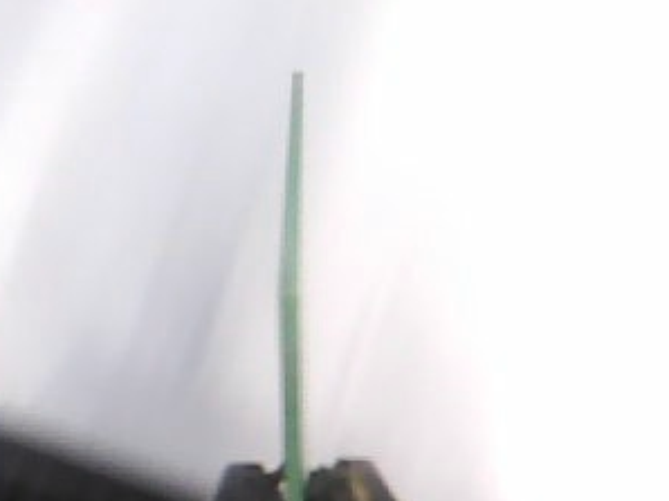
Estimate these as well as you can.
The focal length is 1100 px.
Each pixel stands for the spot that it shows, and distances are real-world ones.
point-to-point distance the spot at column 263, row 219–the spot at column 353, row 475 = 10.0 inches.
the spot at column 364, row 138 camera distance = 14.6 inches.
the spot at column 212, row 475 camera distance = 13.6 inches.
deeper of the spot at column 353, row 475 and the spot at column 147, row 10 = The spot at column 147, row 10.
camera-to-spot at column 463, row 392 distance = 13.6 inches.
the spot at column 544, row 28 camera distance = 14.7 inches.
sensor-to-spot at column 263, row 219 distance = 14.5 inches.
